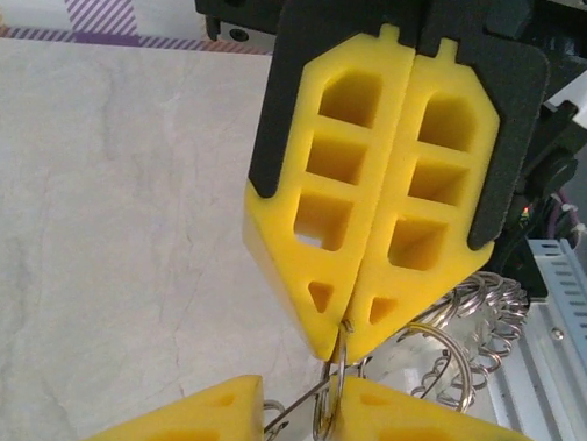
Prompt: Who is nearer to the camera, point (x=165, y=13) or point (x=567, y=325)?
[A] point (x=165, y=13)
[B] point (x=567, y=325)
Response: B

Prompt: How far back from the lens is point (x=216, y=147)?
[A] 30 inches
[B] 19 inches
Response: B

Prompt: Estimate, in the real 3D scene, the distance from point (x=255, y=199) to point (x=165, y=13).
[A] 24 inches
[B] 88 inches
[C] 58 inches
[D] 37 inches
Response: A

